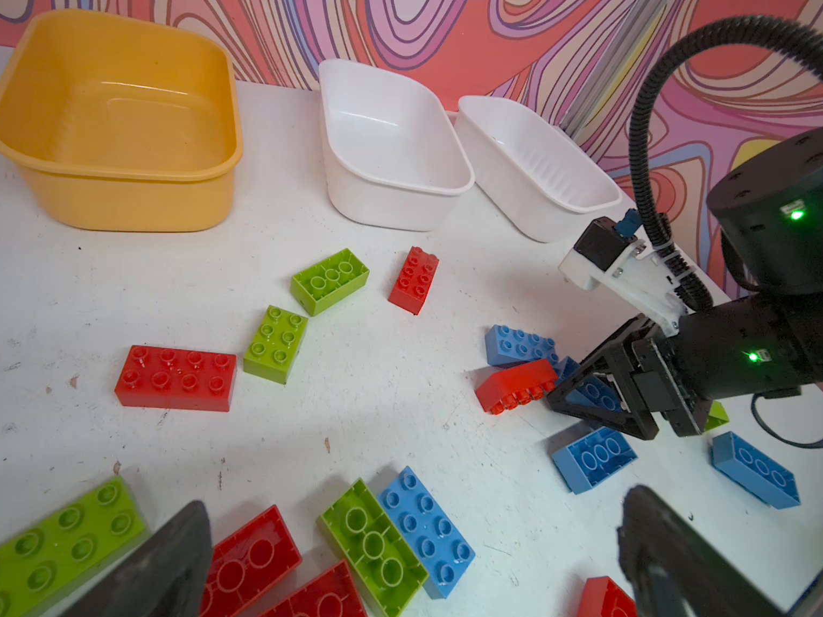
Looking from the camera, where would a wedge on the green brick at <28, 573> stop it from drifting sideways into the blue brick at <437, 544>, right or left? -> right
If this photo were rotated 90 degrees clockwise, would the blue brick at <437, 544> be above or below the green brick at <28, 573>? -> below
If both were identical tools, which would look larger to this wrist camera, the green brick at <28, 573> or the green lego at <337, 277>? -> the green brick
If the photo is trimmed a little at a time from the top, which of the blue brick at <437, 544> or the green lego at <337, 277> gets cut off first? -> the green lego
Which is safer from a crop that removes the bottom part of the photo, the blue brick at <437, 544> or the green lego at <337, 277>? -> the green lego
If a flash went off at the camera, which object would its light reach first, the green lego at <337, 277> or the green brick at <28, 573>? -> the green brick
